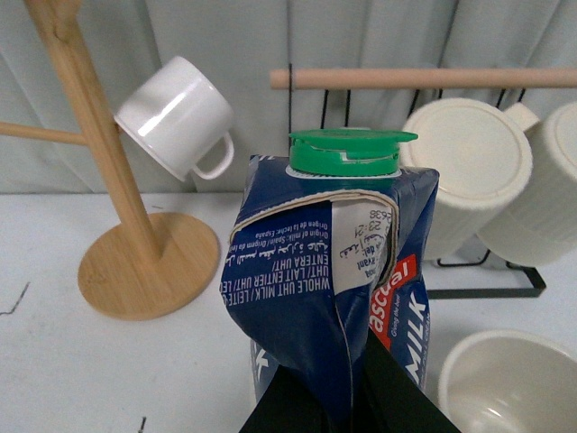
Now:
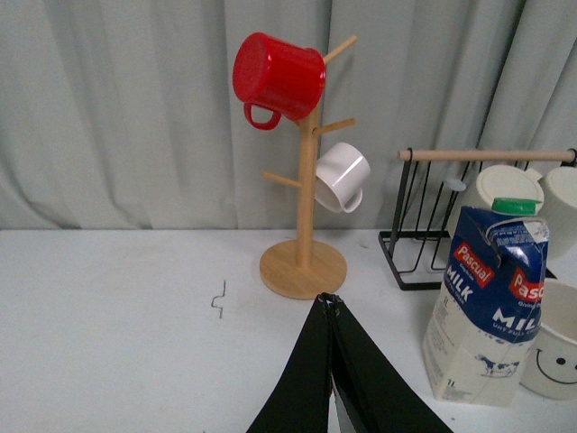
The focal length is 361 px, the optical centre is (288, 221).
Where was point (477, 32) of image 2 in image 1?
out of view
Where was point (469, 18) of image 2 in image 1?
out of view
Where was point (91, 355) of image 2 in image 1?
out of view
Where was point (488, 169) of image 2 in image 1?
[431, 106]
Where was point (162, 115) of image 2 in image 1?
out of view
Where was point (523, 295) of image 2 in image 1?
out of view
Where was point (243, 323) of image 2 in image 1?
[15, 366]
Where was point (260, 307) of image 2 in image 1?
[58, 333]
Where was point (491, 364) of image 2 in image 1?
out of view
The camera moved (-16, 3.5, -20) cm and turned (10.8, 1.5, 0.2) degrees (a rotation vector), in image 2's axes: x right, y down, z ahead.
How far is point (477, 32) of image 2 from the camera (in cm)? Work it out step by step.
In image 1: out of view, so can't triangulate
Estimated depth: about 43.2 cm
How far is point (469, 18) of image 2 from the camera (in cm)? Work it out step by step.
In image 1: out of view, so can't triangulate
Estimated depth: about 42.8 cm
